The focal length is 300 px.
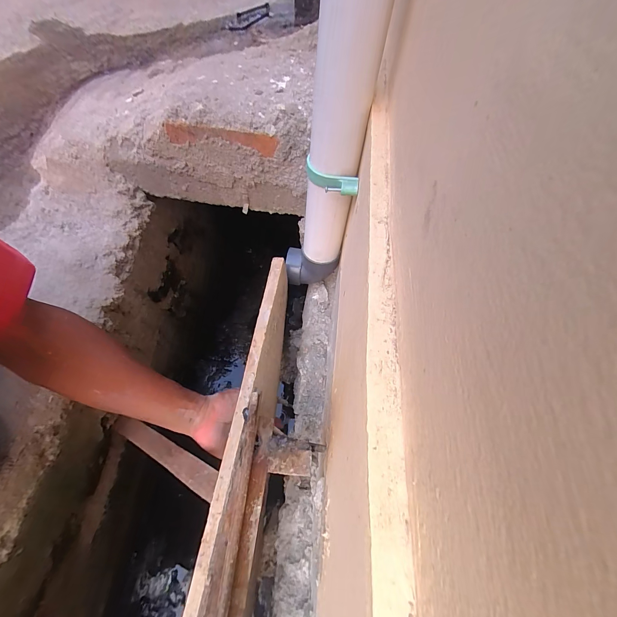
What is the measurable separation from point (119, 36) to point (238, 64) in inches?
15.79

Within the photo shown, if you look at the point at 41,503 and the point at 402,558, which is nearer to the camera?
the point at 402,558

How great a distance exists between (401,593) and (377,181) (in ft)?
0.83

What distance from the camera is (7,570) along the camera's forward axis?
13.33 inches

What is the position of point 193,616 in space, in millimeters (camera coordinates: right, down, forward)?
(-101, 272, 265)

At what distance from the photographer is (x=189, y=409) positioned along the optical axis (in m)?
0.41

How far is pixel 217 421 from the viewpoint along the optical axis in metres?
0.42

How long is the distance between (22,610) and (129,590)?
270 millimetres

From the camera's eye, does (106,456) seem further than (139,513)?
No

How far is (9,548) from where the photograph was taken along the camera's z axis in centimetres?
33.8

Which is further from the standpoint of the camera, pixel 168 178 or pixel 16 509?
pixel 168 178

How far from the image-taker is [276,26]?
1.774ft

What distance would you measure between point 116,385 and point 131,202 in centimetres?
33.4

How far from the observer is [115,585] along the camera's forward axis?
1.788 feet

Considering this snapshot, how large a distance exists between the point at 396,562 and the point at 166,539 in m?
0.67

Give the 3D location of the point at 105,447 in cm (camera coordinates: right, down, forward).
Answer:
(-33.7, 23.0, 50.0)

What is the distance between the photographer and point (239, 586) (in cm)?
26.6

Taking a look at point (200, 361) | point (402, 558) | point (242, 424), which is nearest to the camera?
point (402, 558)

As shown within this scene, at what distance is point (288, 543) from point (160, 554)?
0.41 m

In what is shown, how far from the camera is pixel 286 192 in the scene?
19.55 inches

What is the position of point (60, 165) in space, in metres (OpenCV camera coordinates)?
(-0.419, -0.242, 0.508)

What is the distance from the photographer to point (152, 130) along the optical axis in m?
0.45

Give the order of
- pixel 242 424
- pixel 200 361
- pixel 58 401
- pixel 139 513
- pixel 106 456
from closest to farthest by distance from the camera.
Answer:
pixel 242 424 → pixel 58 401 → pixel 106 456 → pixel 139 513 → pixel 200 361
